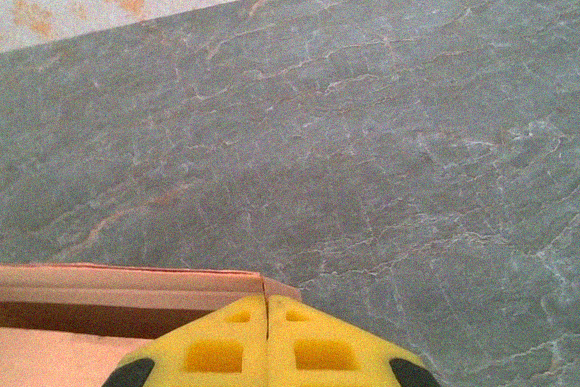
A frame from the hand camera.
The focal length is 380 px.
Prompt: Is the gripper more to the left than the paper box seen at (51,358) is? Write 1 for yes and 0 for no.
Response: 0

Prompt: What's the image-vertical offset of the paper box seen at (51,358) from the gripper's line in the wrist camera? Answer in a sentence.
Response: In the wrist camera image, the vertical offset of the paper box seen at (51,358) from the gripper's pointing line is 43 mm down.

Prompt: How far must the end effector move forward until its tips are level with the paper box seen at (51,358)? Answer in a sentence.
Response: Along the gripper's pointing direction, the paper box seen at (51,358) lies ahead of the fingertips by 22 mm.

